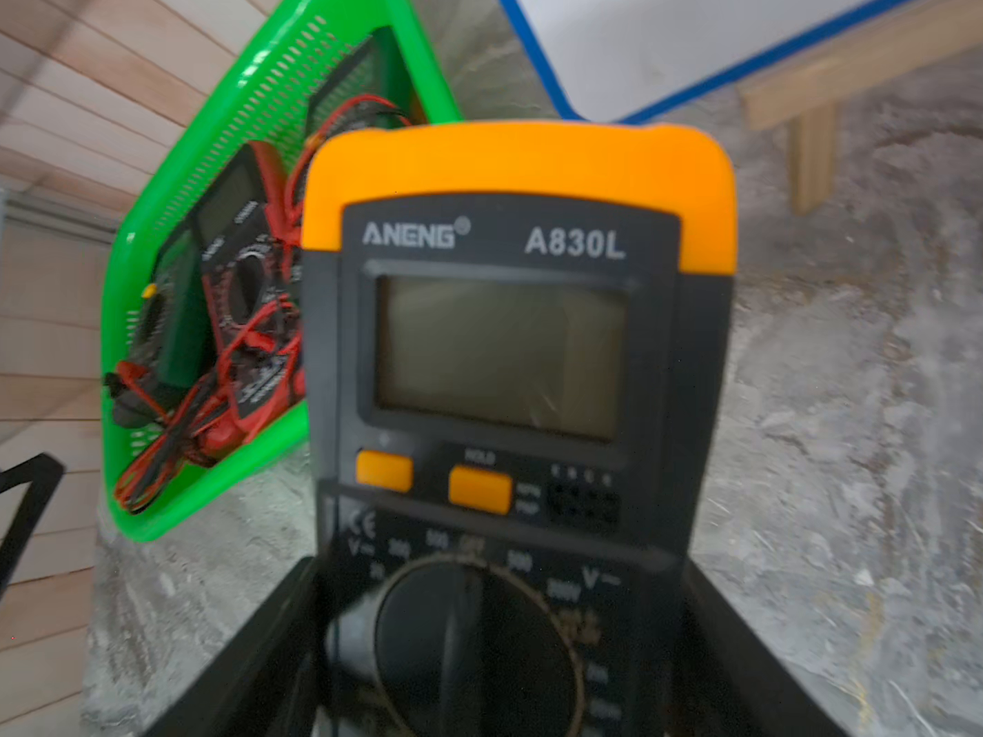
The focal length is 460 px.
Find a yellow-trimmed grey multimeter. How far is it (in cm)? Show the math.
Position in the image: (521, 256)
Opposite edges: (311, 429), (711, 429)
Span in the image = 711 - 311 = 400 px
Physical span: about 6.2 cm
Depth = focal length * physical span / span in the image = 460 * 6.2 / 400 = 7.1 cm
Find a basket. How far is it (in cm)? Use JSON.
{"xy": [347, 0], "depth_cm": 31.5}
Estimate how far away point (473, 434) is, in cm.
7.1
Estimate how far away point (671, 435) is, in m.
0.07
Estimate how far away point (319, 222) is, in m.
0.08
